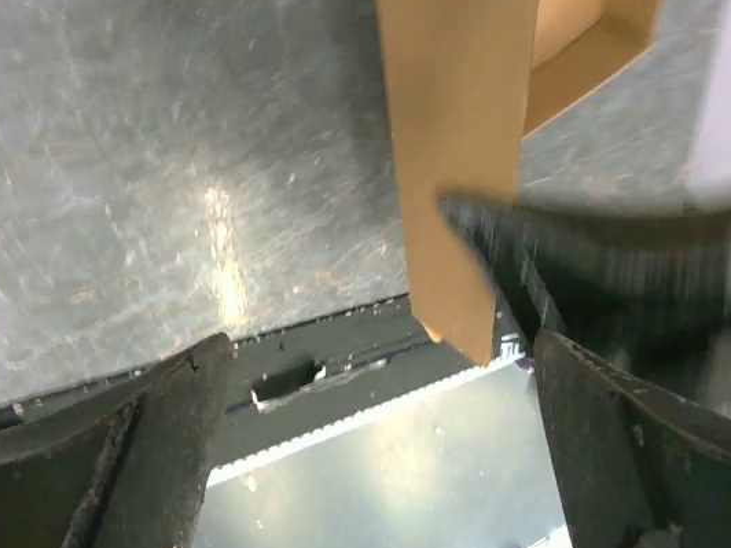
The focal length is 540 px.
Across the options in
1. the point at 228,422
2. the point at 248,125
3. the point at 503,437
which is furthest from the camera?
the point at 503,437

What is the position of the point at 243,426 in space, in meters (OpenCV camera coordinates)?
(-0.104, 0.131, 0.467)

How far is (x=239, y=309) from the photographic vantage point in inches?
16.95

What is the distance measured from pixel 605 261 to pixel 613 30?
406 millimetres

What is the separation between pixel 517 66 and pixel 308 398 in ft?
1.242

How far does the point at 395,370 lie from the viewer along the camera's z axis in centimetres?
53.7

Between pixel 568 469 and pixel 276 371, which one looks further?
pixel 276 371

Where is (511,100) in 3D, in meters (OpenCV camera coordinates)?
(0.052, -0.061, 0.188)

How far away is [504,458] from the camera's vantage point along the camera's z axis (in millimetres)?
697

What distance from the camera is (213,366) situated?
0.135 metres

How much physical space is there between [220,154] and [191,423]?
0.960 feet

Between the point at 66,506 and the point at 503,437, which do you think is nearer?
the point at 66,506

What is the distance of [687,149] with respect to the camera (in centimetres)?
68.8

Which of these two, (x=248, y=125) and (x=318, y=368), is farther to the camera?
(x=318, y=368)

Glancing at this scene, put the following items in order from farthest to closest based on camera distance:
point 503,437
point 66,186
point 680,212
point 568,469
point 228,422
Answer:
1. point 503,437
2. point 228,422
3. point 66,186
4. point 680,212
5. point 568,469

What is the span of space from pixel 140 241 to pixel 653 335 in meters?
0.321

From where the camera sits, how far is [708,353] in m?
0.160

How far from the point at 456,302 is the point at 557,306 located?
7.8 cm

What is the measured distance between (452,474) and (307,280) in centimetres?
34.5

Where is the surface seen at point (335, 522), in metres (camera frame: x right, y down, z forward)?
(-0.031, 0.264, 0.571)

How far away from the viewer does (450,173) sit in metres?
0.231

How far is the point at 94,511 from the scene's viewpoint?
8.1cm

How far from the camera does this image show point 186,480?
11.7 cm
